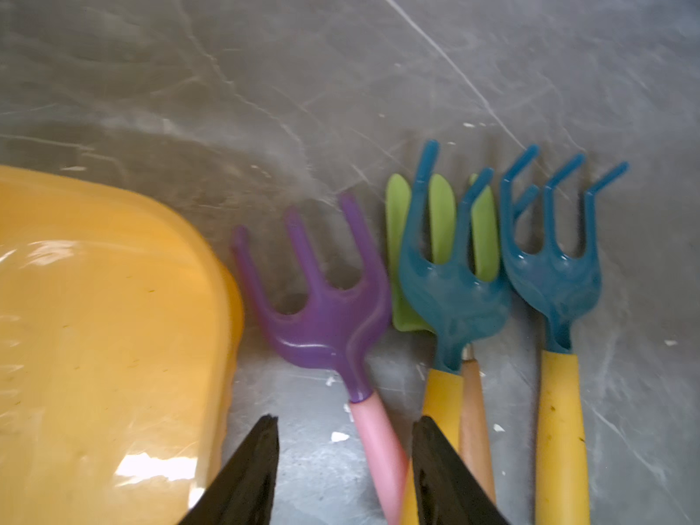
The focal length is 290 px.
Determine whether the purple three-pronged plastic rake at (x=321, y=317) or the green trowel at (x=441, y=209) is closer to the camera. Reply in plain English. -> Between the purple three-pronged plastic rake at (x=321, y=317) and the green trowel at (x=441, y=209), the one more in the foreground is the purple three-pronged plastic rake.
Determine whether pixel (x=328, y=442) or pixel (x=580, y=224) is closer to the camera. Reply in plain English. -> Between pixel (x=328, y=442) and pixel (x=580, y=224), the one more in the foreground is pixel (x=328, y=442).
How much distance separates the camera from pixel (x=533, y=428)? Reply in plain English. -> Along the camera's viewing axis, pixel (x=533, y=428) is 18.8 cm out.
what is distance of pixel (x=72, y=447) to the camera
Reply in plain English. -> In this image, the depth of pixel (x=72, y=447) is roughly 15.1 cm.
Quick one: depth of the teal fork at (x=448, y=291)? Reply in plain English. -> The teal fork at (x=448, y=291) has a depth from the camera of 17.4 cm.
